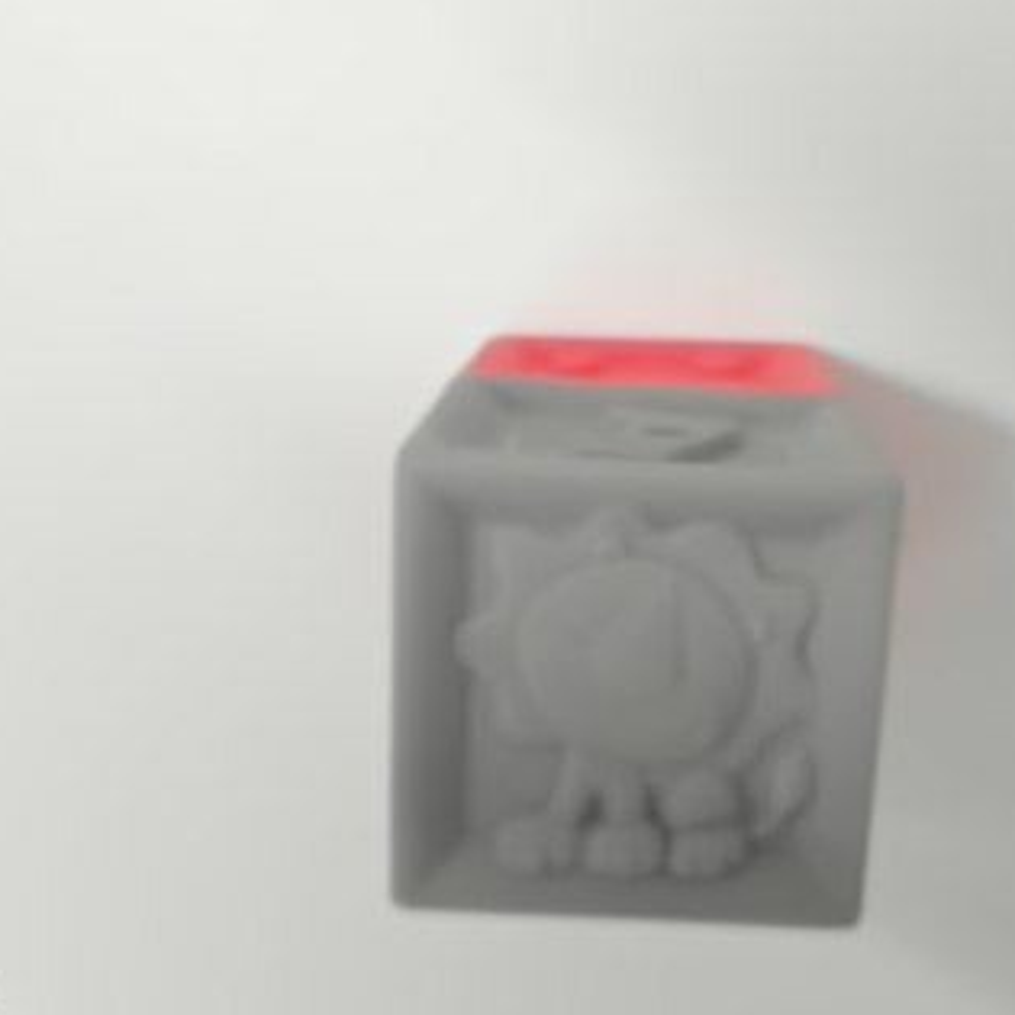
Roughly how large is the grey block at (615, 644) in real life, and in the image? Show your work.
Real size ≈ 5.3 cm
Endpoints: (399, 634), (885, 658)
Size in the image = √((885 - 399)² + (658 - 634)²) = 487 px
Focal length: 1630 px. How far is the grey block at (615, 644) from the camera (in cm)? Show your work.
Distance = focal length · real size / size in the image = 1630 · 5.3 / 487 = 17.7 cm
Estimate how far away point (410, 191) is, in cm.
26.7
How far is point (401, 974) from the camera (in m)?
0.305
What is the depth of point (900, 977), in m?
0.305
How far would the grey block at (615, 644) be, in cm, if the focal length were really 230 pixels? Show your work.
Distance = focal length · real size / size in the image = 230 · 5.3 / 487 = 2.5 cm
